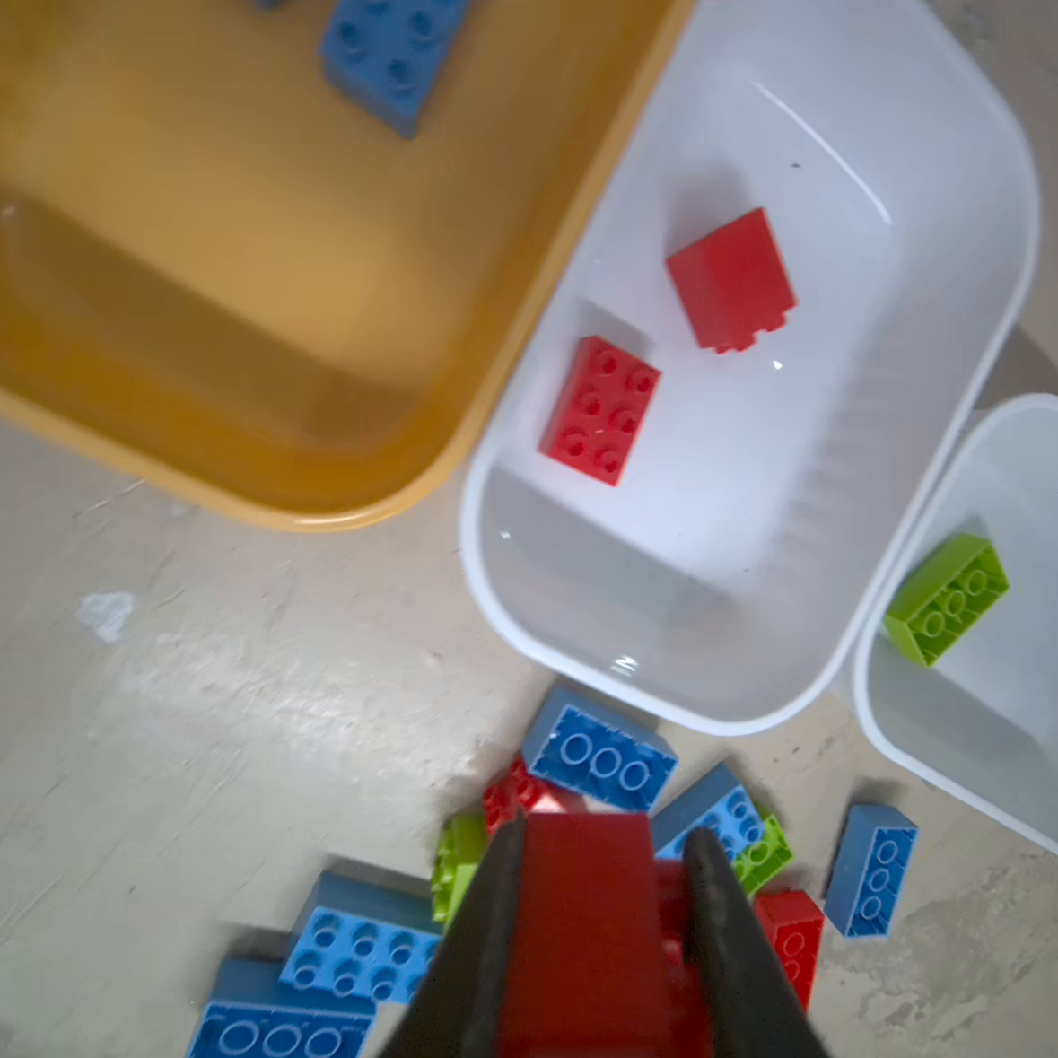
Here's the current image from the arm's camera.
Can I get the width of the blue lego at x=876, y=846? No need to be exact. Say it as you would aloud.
forty millimetres
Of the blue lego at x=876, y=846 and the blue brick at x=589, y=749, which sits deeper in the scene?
the blue lego
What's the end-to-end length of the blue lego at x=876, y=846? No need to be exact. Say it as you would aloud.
seventy-three millimetres
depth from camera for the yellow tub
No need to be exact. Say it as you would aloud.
one hundred ninety-two millimetres
